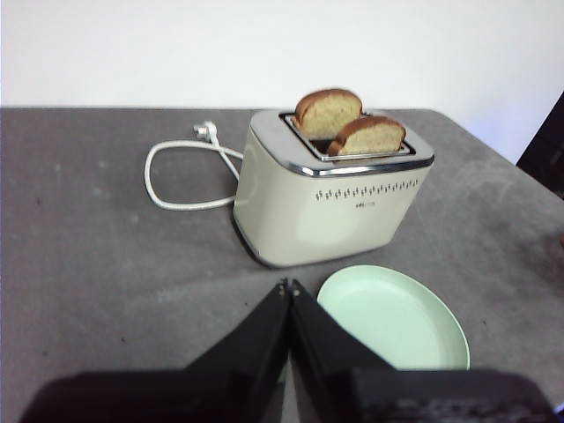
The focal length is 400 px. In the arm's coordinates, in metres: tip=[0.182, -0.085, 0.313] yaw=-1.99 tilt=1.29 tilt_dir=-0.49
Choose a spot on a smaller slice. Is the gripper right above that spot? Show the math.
Smaller slice: pixel (327, 112)
Spot straight below the gripper: below the image
Error right in the image ≈ 0.077 m
Error up in the image ≈ 0.412 m
Image right, in the arm's axes = (cos(yaw), sin(yaw)) = (cos(-1.99), sin(-1.99)) = (-0.407, -0.913)
Image up, in the arm's axes = (-sin(yaw), cos(yaw)) = (0.913, -0.407)
Move = error right * image right + error up * image up = 0.077 * (-0.407, -0.913) + 0.412 * (0.913, -0.407) = (0.345, -0.238) m
New position = tip + move = (0.182, -0.085) + (0.345, -0.238) = (0.527, -0.323) m
Length of the move = sqrt(0.345^2 + (-0.238)^2) = 0.419 m
Lined up (within 0.02 m)? 0.419 >= 0.02, so no
